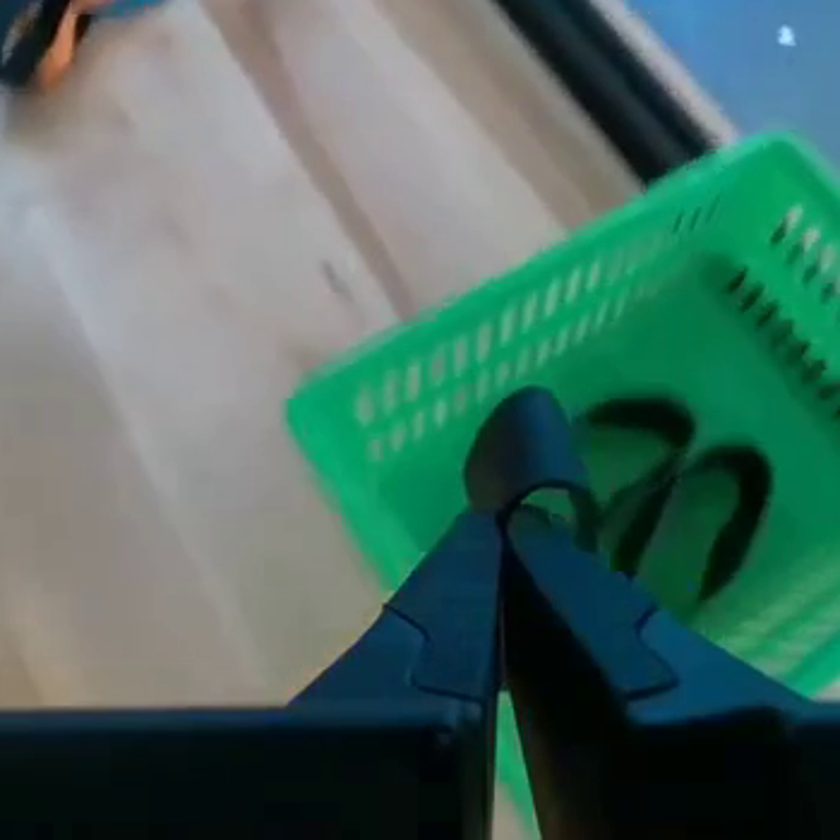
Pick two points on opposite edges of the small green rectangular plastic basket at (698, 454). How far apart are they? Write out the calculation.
Real size ≈ 11.2 cm
Edge pixels: (570, 238), (833, 682)
Size in pixels = √((833 - 570)² + (682 - 238)²) = 516 px
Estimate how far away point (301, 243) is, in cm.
25.1
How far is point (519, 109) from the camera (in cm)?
27.3
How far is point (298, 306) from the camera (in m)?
0.243
